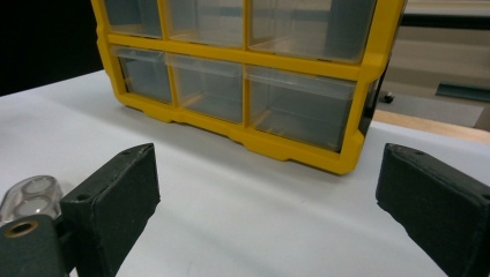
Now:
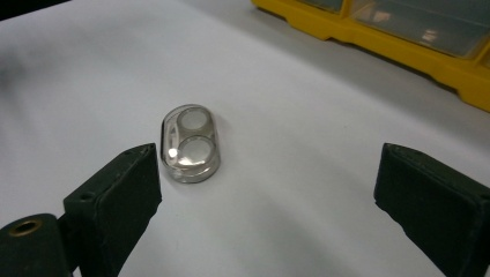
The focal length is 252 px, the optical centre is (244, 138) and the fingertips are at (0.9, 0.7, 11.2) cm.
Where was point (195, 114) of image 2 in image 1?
[41, 182]
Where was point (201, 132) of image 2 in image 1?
[42, 193]
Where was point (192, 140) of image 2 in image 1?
[32, 200]
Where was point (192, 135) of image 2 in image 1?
[32, 197]
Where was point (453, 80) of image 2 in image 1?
[238, 137]
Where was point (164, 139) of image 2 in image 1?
[4, 204]
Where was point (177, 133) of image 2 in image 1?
[19, 197]
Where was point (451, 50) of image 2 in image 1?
[233, 119]
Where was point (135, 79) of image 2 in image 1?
out of view
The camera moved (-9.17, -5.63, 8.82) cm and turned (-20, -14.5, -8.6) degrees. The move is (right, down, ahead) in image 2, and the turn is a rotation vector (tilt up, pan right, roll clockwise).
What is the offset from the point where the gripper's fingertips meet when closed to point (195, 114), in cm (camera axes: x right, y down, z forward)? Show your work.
In image 1: (41, 182)
Lens distortion: small
Without the rotation = (41, 182) rotated by (20, 14.5, 8.6) degrees = (130, 70)
Shift in x = 130 - 195 = -65 px
Pixels from centre = 130 - 244 = -114 px
Depth = (focal length × move right - pixels from centre × move ahead) / shift = (252 × (-9.17) - (-114) × 8.82) / (-65) = (-2310.84 - (-1005.48)) / (-65) = -1305.36 / (-65) = 20.1 cm
Right of the camera = (x - centre x) × depth / focal length = (195 - 244) × 20.1 / 252 = -3.9 cm
Down from the camera = (y - centre y) × depth / focal length = (114 - 138) × 20.1 / 252 = -1.9 cm
Offset = (right, down, depth) - fingertips = (-3.9, -1.9, 20.1) - (0.9, 0.7, 11.2) = (-4.8, -2.6, 8.9) cm
Between the fingers? no
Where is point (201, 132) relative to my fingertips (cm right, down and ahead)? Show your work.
In image 1: (42, 193)
Lens distortion: small
Without the rotation = (42, 193) rotated by (20, 14.5, 8.6) degrees = (131, 80)
Shift in x = 131 - 201 = -70 px
Pixels from centre = 131 - 244 = -113 px
Depth = (focal length × move right - pixels from centre × move ahead) / shift = (252 × (-9.17) - (-113) × 8.82) / (-70) = (-2310.84 - (-996.66)) / (-70) = -1314.18 / (-70) = 18.8 cm
Right of the camera = (x - centre x) × depth / focal length = (201 - 244) × 18.8 / 252 = -3.2 cm
Down from the camera = (y - centre y) × depth / focal length = (132 - 138) × 18.8 / 252 = -0.4 cm
Offset = (right, down, depth) - fingertips = (-3.2, -0.4, 18.8) - (0.9, 0.7, 11.2) = (-4.1, -1.1, 7.6) cm
Between the fingers? no
